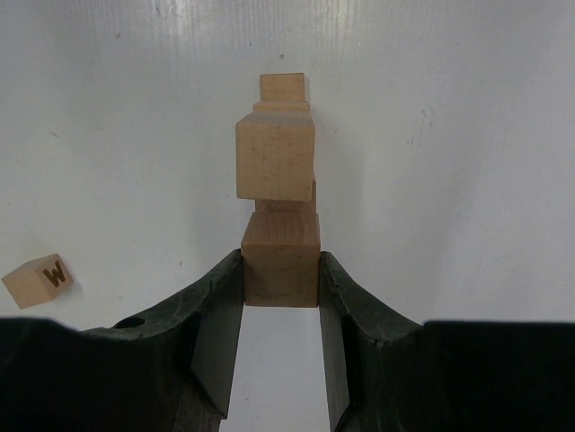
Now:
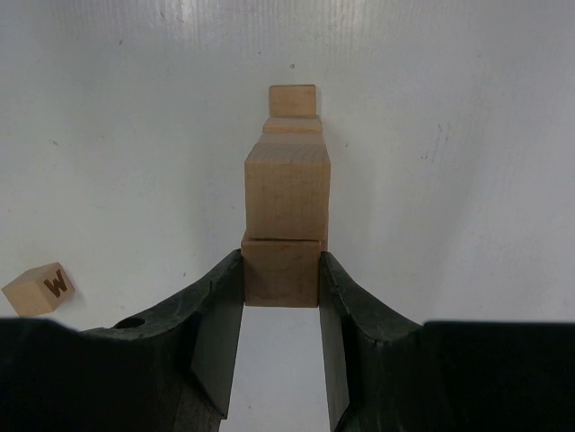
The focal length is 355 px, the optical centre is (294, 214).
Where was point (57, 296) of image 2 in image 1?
[55, 286]
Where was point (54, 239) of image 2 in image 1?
[53, 230]
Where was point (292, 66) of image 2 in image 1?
[281, 56]
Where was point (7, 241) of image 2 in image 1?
[7, 233]
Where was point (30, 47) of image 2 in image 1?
[31, 41]
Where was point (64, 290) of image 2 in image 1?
[62, 280]
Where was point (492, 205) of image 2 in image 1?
[477, 188]
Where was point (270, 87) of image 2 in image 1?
[261, 76]
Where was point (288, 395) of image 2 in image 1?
[285, 385]
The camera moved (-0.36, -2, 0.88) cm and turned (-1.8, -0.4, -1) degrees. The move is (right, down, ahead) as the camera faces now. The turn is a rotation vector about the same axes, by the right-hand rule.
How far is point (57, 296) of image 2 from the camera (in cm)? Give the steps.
Same point in image 1: (55, 286)
Lens distortion: small
With the camera's turn undone = (55, 286) rotated by (1.8, 0.4, 1) degrees = (59, 270)
Parallax in y = 270 - 296 = -26 px
Pixels from centre = 270 - 214 = 56 px
Depth = (focal length · move down - pixels from centre · move ahead) / parallax = (355 · (-2) - 56 · 0.88) / (-26) = (-710 - 49.28) / (-26) = -759.28 / (-26) = 29.2 cm
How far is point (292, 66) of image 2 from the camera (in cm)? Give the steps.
Same point in image 1: (281, 56)
Lens distortion: small
With the camera's turn undone = (281, 56) rotated by (1.8, 0.4, 1) degrees = (286, 42)
Parallax in y = 42 - 66 = -24 px
Pixels from centre = 42 - 214 = -172 px
Depth = (focal length · move down - pixels from centre · move ahead) / parallax = (355 · (-2) - (-172) · 0.88) / (-24) = (-710 - (-151.36)) / (-24) = -558.64 / (-24) = 23.3 cm
